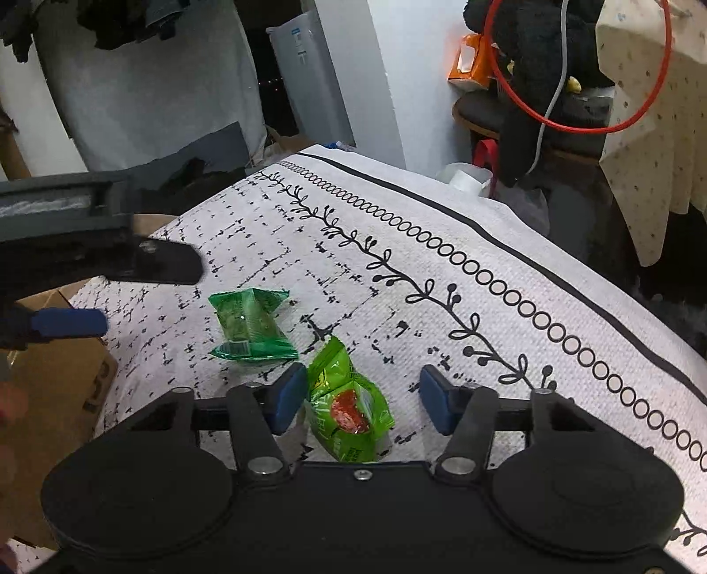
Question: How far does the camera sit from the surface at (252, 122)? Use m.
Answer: 1.582 m

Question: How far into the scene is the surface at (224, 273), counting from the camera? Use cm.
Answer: 26.3 cm

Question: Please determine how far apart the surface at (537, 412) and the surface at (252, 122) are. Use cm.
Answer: 190.4 cm

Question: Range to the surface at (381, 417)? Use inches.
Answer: 4.9 in

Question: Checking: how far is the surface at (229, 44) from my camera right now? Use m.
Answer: 1.259 m

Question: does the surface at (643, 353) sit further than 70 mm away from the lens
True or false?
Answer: True

